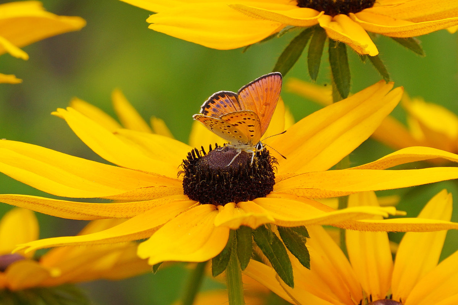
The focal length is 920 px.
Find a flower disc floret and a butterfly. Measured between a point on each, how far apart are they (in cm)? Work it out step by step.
Flower disc floret: at (227, 176), depth ≈ 19.8 cm
Butterfly: at (242, 113), depth ≈ 19.1 cm
Gap in the image plane ≈ 1.4 cm
Depth gap = 19.8 - 19.1 = 0.7 cm
Straight-line distance = sqrt(gap in the image plane^2 + depth gap^2) = sqrt(1.4^2 + 0.7^2) = 1.6 cm
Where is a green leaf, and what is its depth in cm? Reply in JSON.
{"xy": [274, 254], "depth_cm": 18.3}
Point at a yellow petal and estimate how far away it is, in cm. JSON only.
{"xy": [116, 232], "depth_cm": 17.7}
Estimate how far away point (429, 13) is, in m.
0.195
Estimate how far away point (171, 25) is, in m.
0.194
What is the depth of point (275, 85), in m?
0.192
